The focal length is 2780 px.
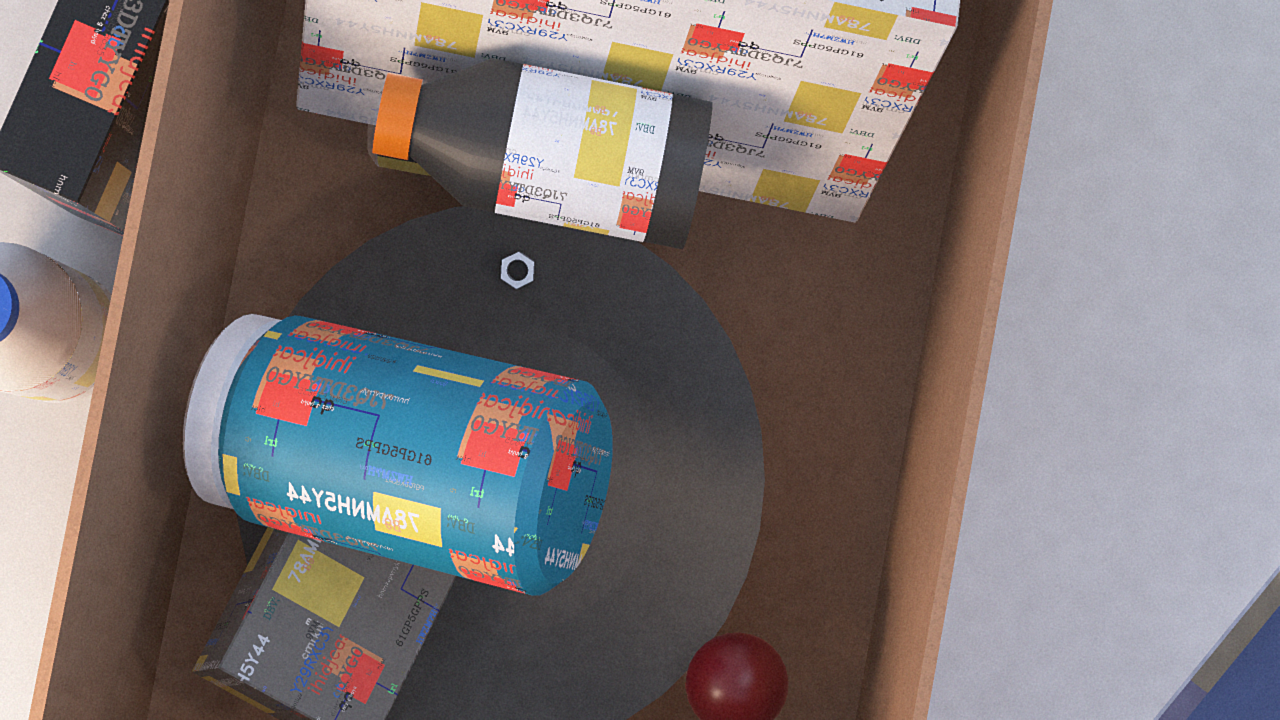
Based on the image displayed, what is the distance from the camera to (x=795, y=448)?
116.6 centimetres

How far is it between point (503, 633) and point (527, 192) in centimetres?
20.6

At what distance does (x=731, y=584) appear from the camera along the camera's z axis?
1082mm

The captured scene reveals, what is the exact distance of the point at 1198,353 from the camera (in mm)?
1171

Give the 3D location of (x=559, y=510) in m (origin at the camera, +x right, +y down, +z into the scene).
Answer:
(-0.029, 0.054, 0.987)

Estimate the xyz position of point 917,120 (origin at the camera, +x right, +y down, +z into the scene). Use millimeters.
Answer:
(117, -101, 1175)

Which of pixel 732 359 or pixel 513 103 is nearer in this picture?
pixel 513 103

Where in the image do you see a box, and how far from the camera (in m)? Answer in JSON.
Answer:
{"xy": [322, 629], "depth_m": 1.062}

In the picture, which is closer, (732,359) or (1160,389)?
(732,359)

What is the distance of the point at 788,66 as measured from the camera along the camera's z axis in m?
1.001

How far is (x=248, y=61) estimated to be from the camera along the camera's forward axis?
3.647 ft

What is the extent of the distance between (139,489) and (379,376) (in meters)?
0.116

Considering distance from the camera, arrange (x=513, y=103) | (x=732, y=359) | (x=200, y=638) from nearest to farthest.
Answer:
(x=513, y=103) → (x=732, y=359) → (x=200, y=638)

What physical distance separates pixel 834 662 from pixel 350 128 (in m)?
0.303

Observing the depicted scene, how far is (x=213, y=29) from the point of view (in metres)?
1.024

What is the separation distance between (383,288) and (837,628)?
0.776ft

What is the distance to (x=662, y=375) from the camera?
1.104 meters

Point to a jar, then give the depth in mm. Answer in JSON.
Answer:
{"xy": [400, 449], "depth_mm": 979}

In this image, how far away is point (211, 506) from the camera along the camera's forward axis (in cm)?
116.4
